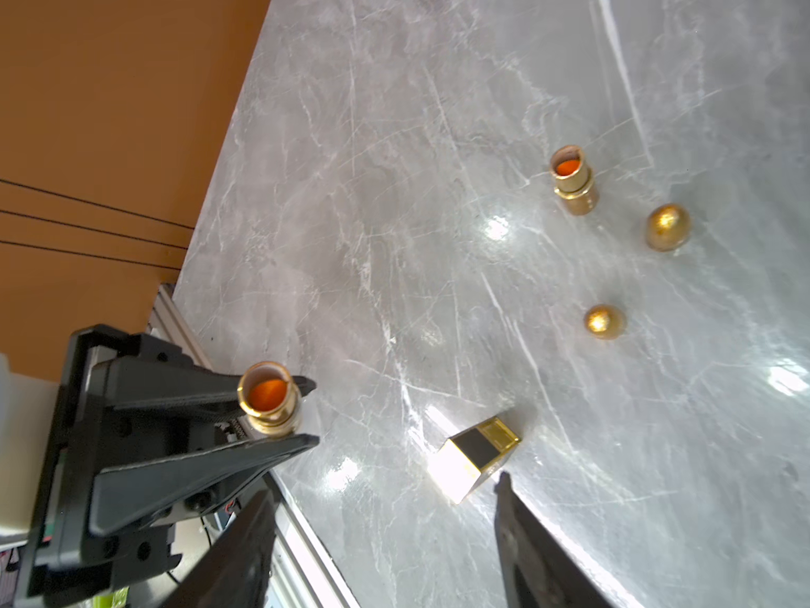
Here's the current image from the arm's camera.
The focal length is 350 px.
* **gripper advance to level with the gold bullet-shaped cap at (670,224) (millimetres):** 106
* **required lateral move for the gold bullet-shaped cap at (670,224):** right
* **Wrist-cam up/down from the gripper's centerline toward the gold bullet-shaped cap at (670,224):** up
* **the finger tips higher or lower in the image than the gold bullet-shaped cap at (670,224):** lower
